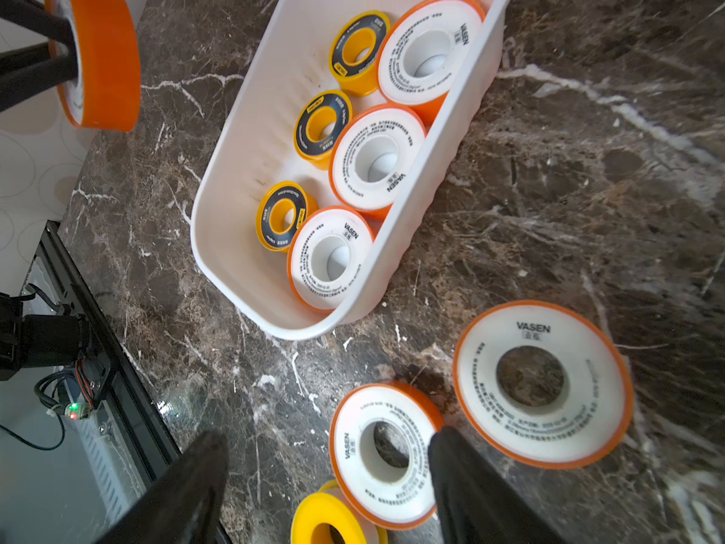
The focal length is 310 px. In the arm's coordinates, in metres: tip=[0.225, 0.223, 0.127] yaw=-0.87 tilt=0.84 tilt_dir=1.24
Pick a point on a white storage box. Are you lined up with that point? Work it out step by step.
White storage box: pixel (254, 159)
Spot straight below the gripper: (411, 400)
Gap right in the picture ≈ -0.120 m
Gap up in the picture ≈ 0.172 m
Picture right, in the arm's axes = (cos(yaw), sin(yaw)) = (cos(-0.87), sin(-0.87)) = (0.645, -0.764)
Picture up, in the arm's axes = (-sin(yaw), cos(yaw)) = (0.764, 0.645)
Move = gap right * picture right + gap up * picture up = -0.120 * (0.645, -0.764) + 0.172 * (0.764, 0.645) = (0.054, 0.203) m
Target = tip + move = (0.225, 0.223) + (0.054, 0.203) = (0.279, 0.426) m
Length of the move = sqrt(0.054^2 + 0.203^2) = 0.210 m
Lined up (within 0.02 m)? 0.210 >= 0.02, so no
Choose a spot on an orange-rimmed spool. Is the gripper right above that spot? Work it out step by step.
Orange-rimmed spool: pixel (397, 503)
Spot straight below the gripper: (411, 400)
Gap right in the picture ≈ -0.011 m
Gap up in the picture ≈ -0.052 m
Picture right, in the arm's axes = (cos(yaw), sin(yaw)) = (cos(-0.87), sin(-0.87)) = (0.645, -0.764)
Picture up, in the arm's axes = (-sin(yaw), cos(yaw)) = (0.764, 0.645)
Move = gap right * picture right + gap up * picture up = -0.011 * (0.645, -0.764) + (-0.052) * (0.764, 0.645) = (-0.047, -0.025) m
Target = tip + move = (0.225, 0.223) + (-0.047, -0.025) = (0.178, 0.198) m
Length of the move = sqrt((-0.047)^2 + (-0.025)^2) = 0.053 m
Lined up (within 0.02 m)? 0.053 >= 0.02, so no
